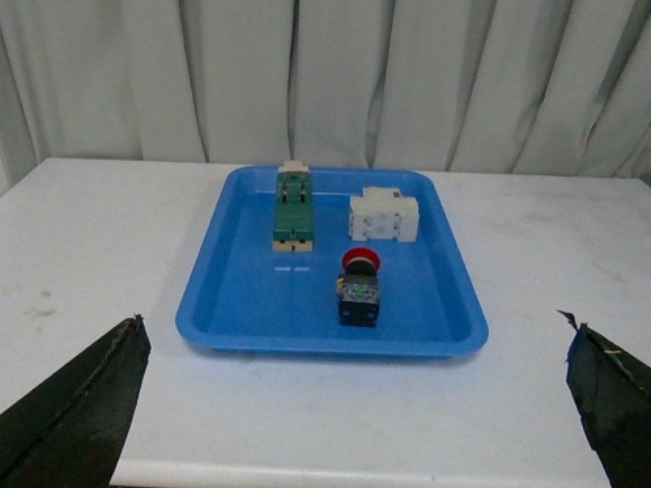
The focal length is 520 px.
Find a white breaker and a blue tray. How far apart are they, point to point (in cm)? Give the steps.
White breaker: at (381, 215), depth ≈ 57.6 cm
Blue tray: at (254, 297), depth ≈ 50.5 cm
Difference across the image ≈ 15.5 cm
Depth difference = 57.6 − 50.5 = 7.1 cm
Straight-line distance = √(difference across the image² + depth difference²) = √(15.5² + 7.1²) = 17.0 cm
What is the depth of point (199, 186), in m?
0.696
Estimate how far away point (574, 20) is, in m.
0.606
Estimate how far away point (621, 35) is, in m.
0.624
